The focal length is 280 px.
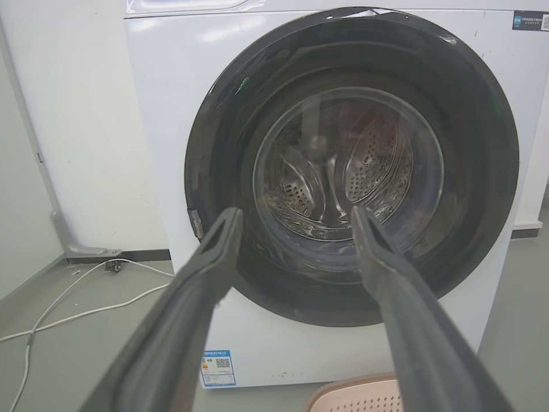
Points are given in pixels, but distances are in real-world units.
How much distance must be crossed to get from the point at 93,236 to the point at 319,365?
101.8cm

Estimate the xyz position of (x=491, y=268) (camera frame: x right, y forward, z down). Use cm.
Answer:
(40.8, 48.6, 11.9)

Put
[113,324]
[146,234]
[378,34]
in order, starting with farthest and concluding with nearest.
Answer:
1. [146,234]
2. [113,324]
3. [378,34]

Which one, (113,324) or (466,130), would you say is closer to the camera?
(466,130)

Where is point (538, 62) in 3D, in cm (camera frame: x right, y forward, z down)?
(38.6, 35.4, -21.1)

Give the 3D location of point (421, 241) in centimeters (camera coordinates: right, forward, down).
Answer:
(24.9, 45.6, 6.2)

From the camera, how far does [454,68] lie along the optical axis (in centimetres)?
33.1

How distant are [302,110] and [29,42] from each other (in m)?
1.020

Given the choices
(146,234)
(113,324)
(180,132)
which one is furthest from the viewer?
(146,234)

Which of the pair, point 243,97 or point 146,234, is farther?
point 146,234

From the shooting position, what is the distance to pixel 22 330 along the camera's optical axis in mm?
902

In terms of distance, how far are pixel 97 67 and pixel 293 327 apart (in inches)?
38.51

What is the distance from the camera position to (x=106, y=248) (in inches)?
46.15

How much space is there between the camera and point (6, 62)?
905 mm

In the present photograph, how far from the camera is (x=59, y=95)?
96.0 cm

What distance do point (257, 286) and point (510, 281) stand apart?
930 mm

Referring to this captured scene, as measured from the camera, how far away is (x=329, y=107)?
1.371 ft

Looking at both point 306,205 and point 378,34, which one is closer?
point 378,34

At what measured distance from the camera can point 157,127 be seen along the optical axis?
42.6 cm

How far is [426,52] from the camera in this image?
1.082 ft

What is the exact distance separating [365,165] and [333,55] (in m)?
0.197

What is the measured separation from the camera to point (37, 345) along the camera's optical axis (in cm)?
84.2

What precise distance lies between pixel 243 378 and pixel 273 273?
297 millimetres
